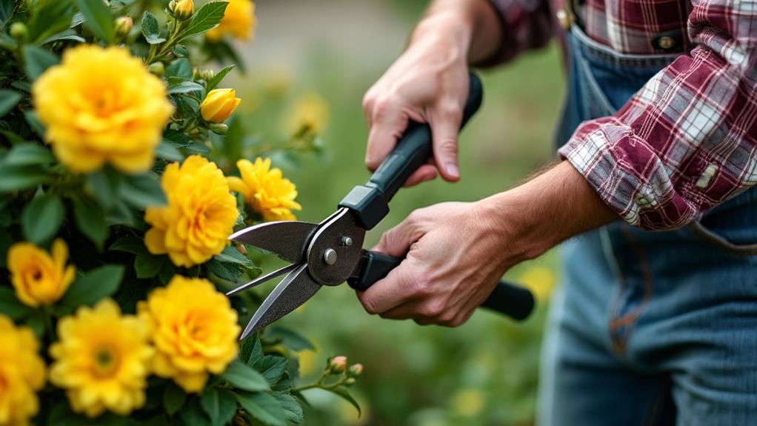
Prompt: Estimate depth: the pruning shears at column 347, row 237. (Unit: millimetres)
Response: roughly 1025 millimetres

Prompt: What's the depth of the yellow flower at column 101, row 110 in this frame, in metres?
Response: roughly 0.758 metres

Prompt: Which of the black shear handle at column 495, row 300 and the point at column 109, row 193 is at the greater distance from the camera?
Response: the black shear handle at column 495, row 300

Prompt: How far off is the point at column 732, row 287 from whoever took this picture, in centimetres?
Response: roughly 112.0 centimetres

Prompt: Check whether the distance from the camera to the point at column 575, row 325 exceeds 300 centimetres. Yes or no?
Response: no

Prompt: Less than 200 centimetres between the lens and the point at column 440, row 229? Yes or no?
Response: yes

